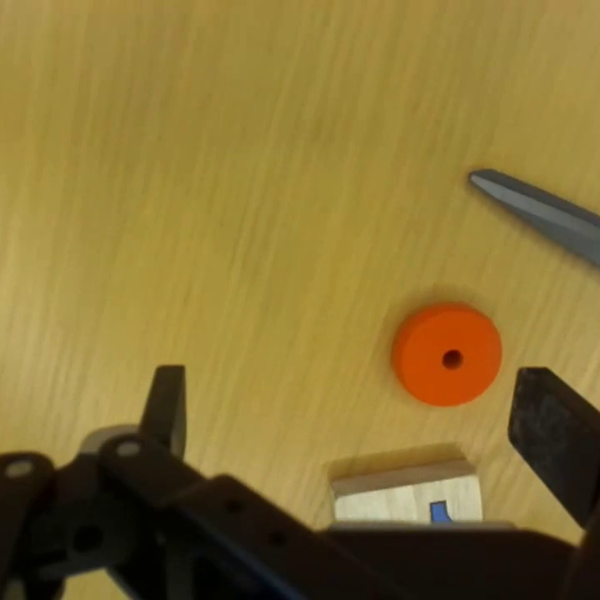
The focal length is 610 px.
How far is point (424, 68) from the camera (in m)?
0.193
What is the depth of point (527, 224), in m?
0.207
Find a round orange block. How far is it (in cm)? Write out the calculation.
Pixel: (433, 359)
Edge pixels: (391, 354), (502, 354)
Span in pixels = 502 - 391 = 111 px
Actual span ≈ 3.7 cm
Depth = focal length · actual span / span in pixels = 610 · 3.7 / 111 = 20.3 cm
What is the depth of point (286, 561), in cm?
8.0
